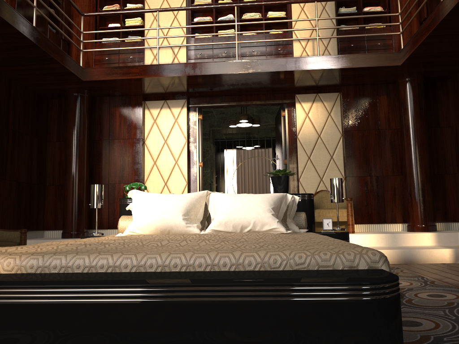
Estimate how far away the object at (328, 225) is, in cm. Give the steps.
Edges: (327, 218), (327, 233)
Real size: about 10.6 cm
Size in pixels = 233 - 218 = 15 px
Focal length: about 400 px
Depth = focal length * real size / size in pixels = 400 * 10.6 / 15 = 282.7 cm
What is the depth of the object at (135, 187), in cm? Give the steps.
Edges: (124, 193), (146, 186)
Real size: about 19.0 cm
Size in pixels = sqrt((146 - 124)^2 + (193 - 186)^2) = 23 px
Depth = focal length * real size / size in pixels = 400 * 19.0 / 23 = 330.4 cm
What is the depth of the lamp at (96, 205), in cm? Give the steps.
Edges: (96, 184), (96, 236)
Real size: about 40.1 cm
Size in pixels = 236 - 184 = 52 px
Depth = focal length * real size / size in pixels = 400 * 40.1 / 52 = 308.5 cm
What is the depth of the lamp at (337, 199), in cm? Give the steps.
Edges: (336, 177), (338, 231)
Real size: about 39.5 cm
Size in pixels = sqrt((338 - 336)^2 + (231 - 177)^2) = 54 px
Depth = focal length * real size / size in pixels = 400 * 39.5 / 54 = 292.6 cm
